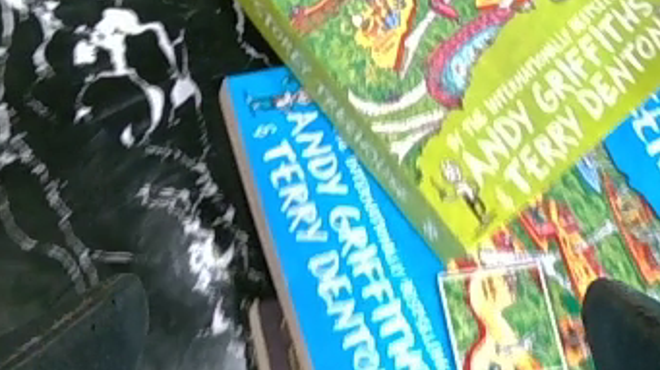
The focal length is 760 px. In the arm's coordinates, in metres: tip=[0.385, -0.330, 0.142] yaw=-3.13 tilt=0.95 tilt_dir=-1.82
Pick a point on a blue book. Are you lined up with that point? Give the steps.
Blue book: at (422, 347)
Going straight down, the gripper lands at: (272, 266)
Error right in the image ≈ 0.044 m
Error up in the image ≈ -0.026 m
Image right, in the arm's axes = (cos(yaw), sin(yaw)) = (cos(-3.13), sin(-3.13)) = (-1.000, -0.012)
Image up, in the arm's axes = (-sin(yaw), cos(yaw)) = (0.012, -1.000)
Move = error right * image right + error up * image up = 0.044 * (-1.000, -0.012) + (-0.026) * (0.012, -1.000) = (-0.044, 0.025) m
Target = tip + move = (0.385, -0.330) + (-0.044, 0.025) = (0.341, -0.305) m
Length of the move = sqrt((-0.044)^2 + 0.025^2) = 0.051 m
Lined up (within 0.02 m)? 0.051 >= 0.02, so no
